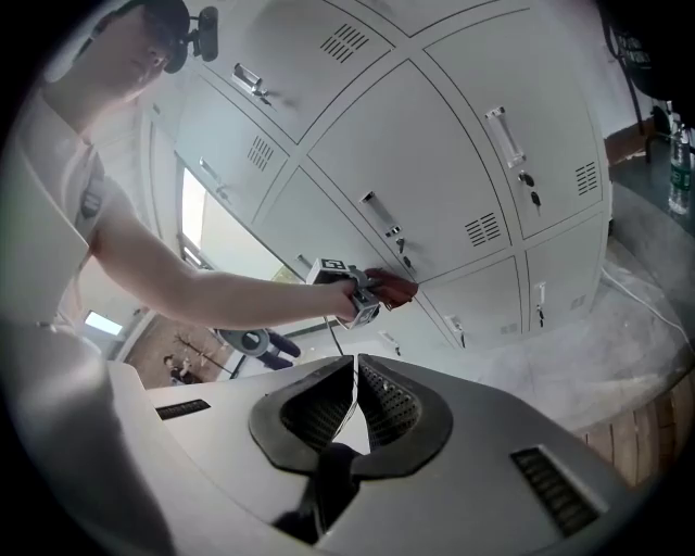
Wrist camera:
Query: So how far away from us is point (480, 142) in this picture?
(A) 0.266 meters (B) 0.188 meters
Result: B
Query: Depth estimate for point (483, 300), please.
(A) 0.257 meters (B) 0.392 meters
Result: B
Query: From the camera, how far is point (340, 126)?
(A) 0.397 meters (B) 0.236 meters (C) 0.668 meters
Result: B
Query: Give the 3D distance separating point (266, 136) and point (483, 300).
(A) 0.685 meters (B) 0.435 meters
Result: A
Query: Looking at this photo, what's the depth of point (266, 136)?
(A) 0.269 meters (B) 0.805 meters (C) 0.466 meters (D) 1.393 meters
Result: A
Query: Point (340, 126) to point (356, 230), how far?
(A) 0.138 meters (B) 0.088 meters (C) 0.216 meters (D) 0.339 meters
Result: C
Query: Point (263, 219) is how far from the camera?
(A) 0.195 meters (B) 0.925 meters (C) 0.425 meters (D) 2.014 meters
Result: C
